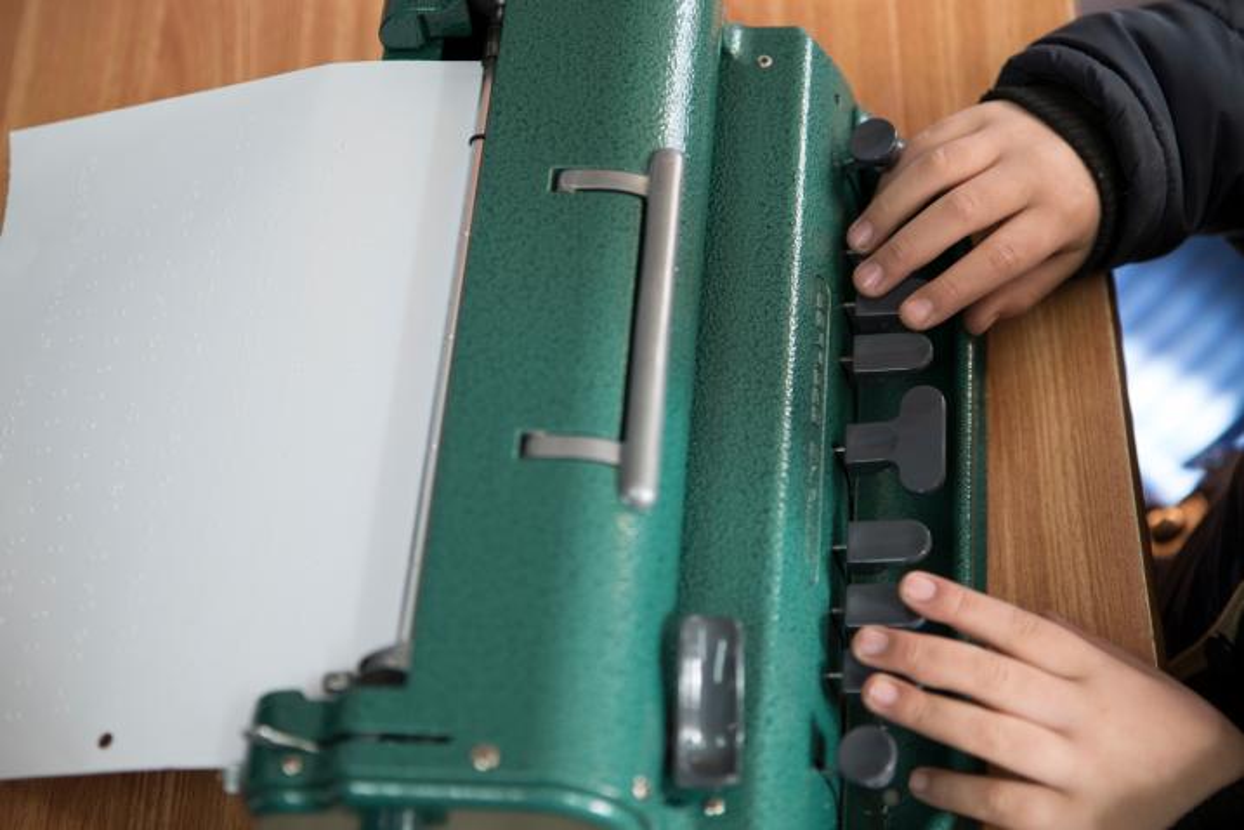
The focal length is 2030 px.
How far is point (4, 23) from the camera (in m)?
1.055
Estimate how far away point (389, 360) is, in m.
0.783
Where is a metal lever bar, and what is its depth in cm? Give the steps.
Position in the image: (644, 329)
Edge pixels: (623, 499), (658, 151)
Apparent span = √((658 - 623)² + (499 - 151)²) = 350 px
Physical span ≈ 13.1 cm
Distance from the camera = focal length × physical span / apparent span = 2030 × 13.1 / 350 = 76.0 cm
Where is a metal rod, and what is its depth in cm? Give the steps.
Position in the image: (448, 341)
Edge pixels: (406, 658), (500, 7)
Apparent span = √((500 - 406)² + (658 - 7)²) = 658 px
Physical span ≈ 23.6 cm
Distance from the camera = focal length × physical span / apparent span = 2030 × 23.6 / 658 = 72.8 cm
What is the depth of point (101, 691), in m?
0.765
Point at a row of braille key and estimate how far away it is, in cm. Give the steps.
Position in the image: (911, 467)
Edge pixels: (875, 785), (896, 134)
Apparent span = √((896 - 875)² + (785 - 134)²) = 651 px
Physical span ≈ 26.3 cm
Distance from the camera = focal length × physical span / apparent span = 2030 × 26.3 / 651 = 82.0 cm
